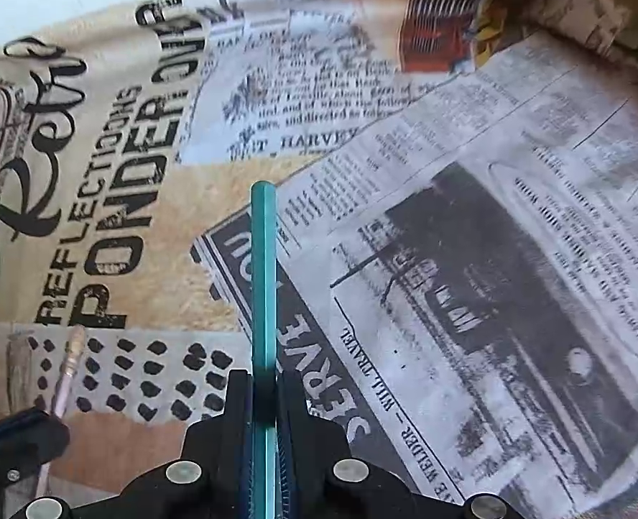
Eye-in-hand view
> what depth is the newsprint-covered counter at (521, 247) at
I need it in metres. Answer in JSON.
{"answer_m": 0.203}
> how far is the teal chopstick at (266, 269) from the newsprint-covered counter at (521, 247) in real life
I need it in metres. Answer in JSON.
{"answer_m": 0.136}
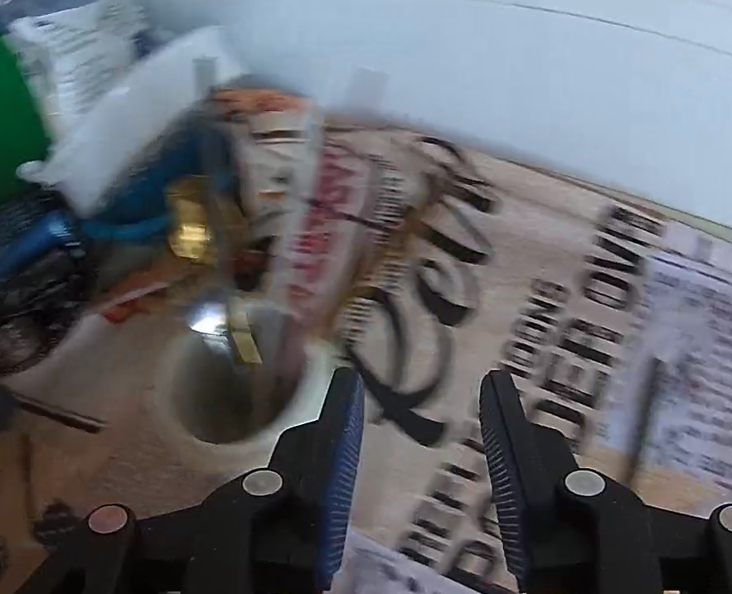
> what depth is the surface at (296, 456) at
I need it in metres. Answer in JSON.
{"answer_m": 0.089}
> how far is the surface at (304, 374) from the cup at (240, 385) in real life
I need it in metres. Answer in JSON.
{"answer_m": 0.057}
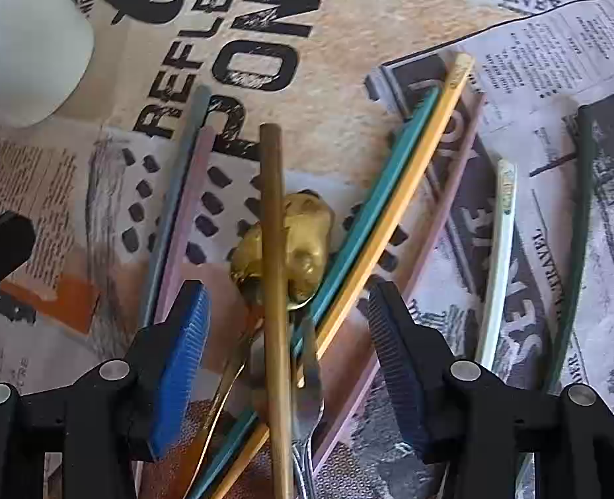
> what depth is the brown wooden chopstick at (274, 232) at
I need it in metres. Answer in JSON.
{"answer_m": 0.130}
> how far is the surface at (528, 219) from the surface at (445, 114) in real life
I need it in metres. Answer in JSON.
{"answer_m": 0.053}
